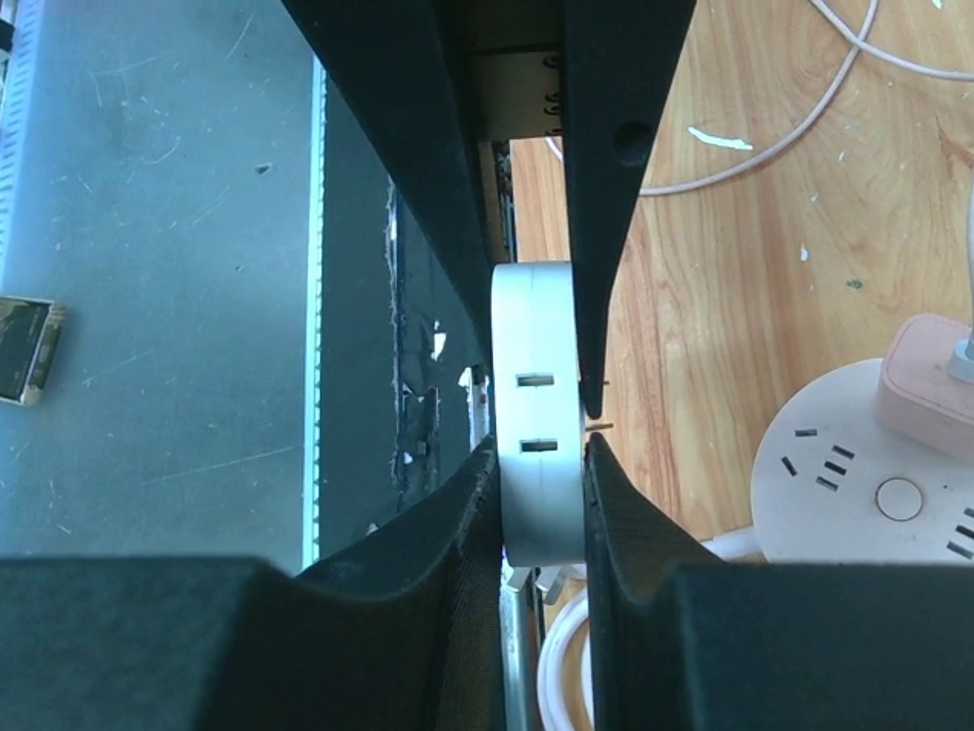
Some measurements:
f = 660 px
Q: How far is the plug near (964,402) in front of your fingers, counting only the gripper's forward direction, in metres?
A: 0.030 m
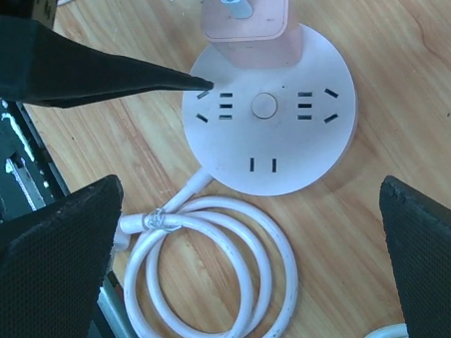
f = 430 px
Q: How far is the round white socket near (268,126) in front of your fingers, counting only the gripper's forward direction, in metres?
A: 0.075 m
